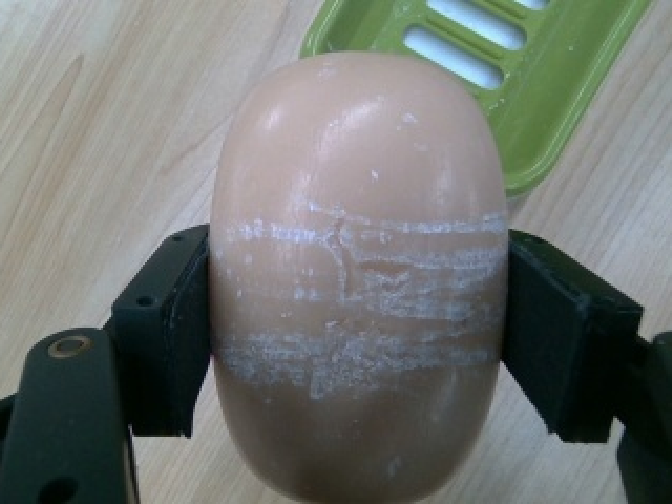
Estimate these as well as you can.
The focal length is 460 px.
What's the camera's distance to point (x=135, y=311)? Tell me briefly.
Point (x=135, y=311) is at a depth of 6.5 centimeters.
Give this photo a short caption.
Gripper holding a worn bar of soap
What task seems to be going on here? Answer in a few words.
Picking up or placing soap
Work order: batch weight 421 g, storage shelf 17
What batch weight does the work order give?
421 g
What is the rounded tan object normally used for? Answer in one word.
Washing
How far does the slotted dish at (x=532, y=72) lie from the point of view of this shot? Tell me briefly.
The distance between the lens and the slotted dish at (x=532, y=72) is 17.5 centimeters.
